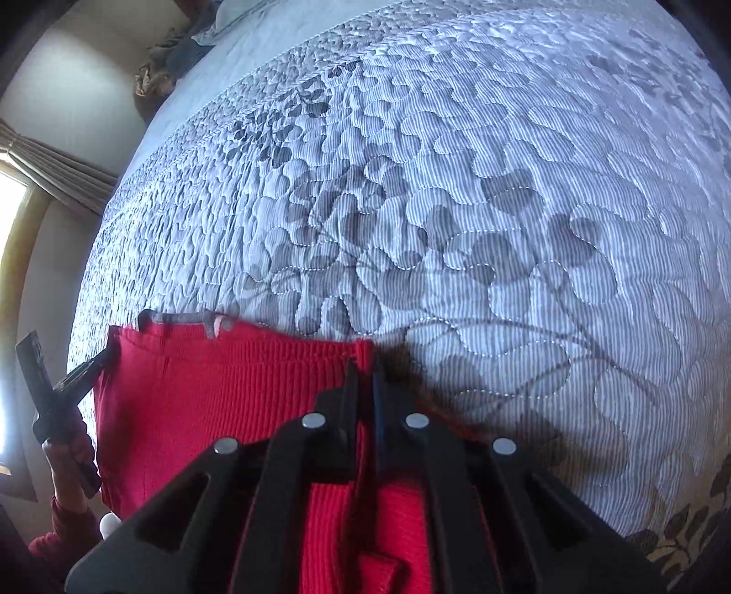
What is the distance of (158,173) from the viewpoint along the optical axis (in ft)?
1.27

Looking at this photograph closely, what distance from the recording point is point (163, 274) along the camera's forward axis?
0.26 meters

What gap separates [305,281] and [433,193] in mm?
81

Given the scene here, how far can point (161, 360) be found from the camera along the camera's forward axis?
0.19 m

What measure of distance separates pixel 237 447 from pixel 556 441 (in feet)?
0.33

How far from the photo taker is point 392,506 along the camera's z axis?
8.5 cm

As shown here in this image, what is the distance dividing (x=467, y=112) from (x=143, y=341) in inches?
13.20

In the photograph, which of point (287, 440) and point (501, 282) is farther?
point (501, 282)

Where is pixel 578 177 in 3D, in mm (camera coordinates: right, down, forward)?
(92, -53, 86)

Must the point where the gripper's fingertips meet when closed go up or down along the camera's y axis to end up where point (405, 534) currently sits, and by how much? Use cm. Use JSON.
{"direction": "down", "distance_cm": 5.1}

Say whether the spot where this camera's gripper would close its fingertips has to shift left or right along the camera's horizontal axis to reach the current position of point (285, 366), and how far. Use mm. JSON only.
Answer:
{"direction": "left", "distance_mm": 41}

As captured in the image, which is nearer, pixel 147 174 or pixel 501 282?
pixel 501 282

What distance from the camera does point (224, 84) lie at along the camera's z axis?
39.4cm

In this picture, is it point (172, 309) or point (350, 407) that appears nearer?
point (350, 407)

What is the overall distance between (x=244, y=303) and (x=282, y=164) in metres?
0.12

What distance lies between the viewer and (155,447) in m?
0.16

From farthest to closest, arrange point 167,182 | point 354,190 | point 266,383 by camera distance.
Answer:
point 167,182, point 354,190, point 266,383

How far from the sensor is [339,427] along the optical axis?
77 mm

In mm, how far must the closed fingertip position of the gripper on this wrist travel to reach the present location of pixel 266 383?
53

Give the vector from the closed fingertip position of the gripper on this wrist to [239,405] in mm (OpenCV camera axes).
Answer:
(-71, 22, 6)

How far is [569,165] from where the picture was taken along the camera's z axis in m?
0.09

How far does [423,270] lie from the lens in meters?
0.12

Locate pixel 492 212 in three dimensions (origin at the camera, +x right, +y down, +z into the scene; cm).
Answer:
(5.3, -3.7, 10.6)

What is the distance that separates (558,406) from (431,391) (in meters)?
0.05

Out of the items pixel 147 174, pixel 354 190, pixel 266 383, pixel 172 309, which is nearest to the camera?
pixel 266 383

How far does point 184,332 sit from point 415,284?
0.611ft

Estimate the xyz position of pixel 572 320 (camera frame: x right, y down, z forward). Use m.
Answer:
(0.072, 0.007, 0.079)
